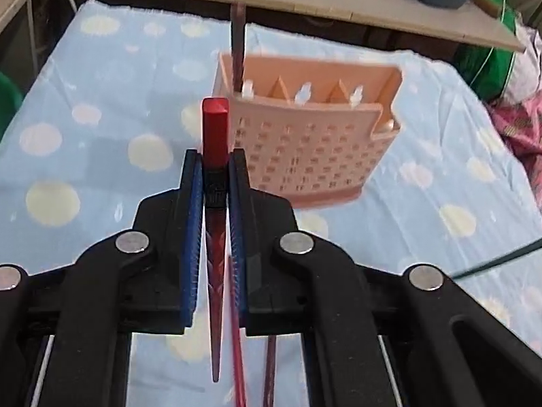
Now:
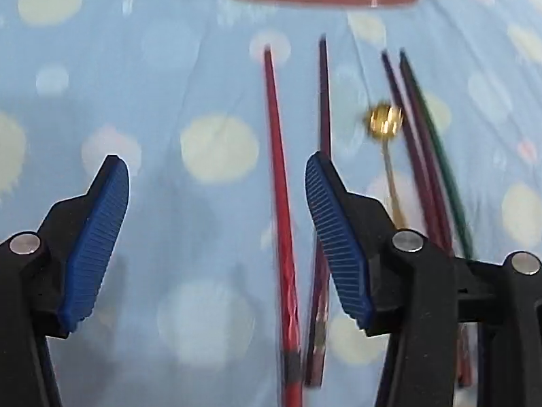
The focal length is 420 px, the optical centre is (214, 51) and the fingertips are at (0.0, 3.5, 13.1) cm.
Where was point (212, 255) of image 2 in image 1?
out of view
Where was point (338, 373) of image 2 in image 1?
out of view
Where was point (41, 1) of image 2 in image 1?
[45, 203]
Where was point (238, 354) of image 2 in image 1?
out of view
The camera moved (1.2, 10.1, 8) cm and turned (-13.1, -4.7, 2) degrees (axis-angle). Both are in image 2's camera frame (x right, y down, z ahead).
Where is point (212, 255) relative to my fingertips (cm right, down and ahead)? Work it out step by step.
In image 1: out of view, so can't triangulate
Depth by eye ~ 19.9 cm
Right of the camera ~ -0.1 cm
Down from the camera ~ 10.6 cm
From the fingertips = (right, down, depth) - fingertips = (-0.1, 10.6, 19.9) - (0.0, 3.5, 13.1) = (-0.1, 7.1, 6.8) cm
Would the fingertips close on that exact spot? no
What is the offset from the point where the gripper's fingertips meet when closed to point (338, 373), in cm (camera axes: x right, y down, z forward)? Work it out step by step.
In image 1: out of view, so can't triangulate
Depth by eye ~ 15.7 cm
Right of the camera ~ 6.2 cm
Down from the camera ~ 16.1 cm
From the fingertips = (right, down, depth) - fingertips = (6.2, 16.1, 15.7) - (0.0, 3.5, 13.1) = (6.2, 12.6, 2.6) cm
Would the fingertips close on that exact spot? no
